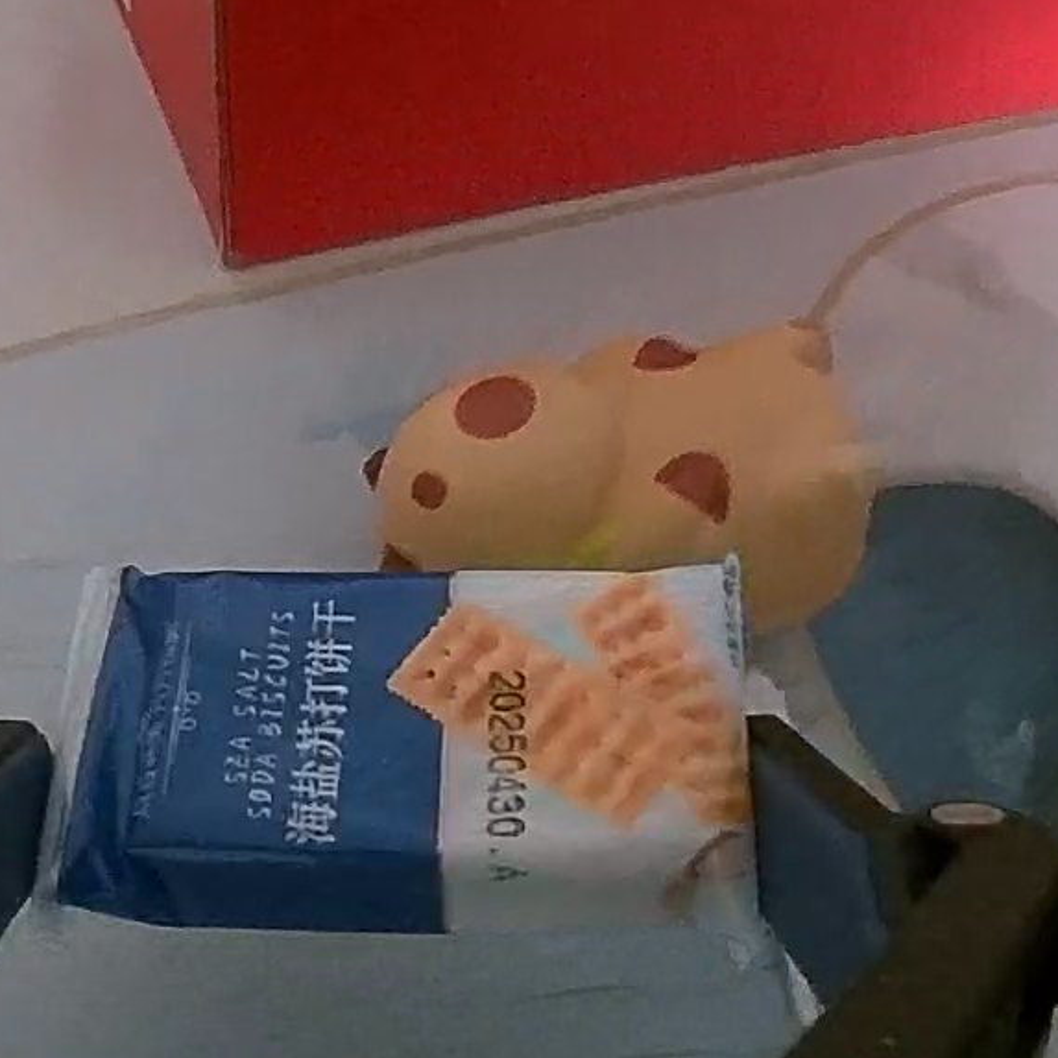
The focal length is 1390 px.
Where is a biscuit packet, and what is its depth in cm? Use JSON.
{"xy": [312, 754], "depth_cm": 13.8}
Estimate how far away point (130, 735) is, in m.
0.141
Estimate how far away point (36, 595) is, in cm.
22.8
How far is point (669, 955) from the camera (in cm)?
18.8
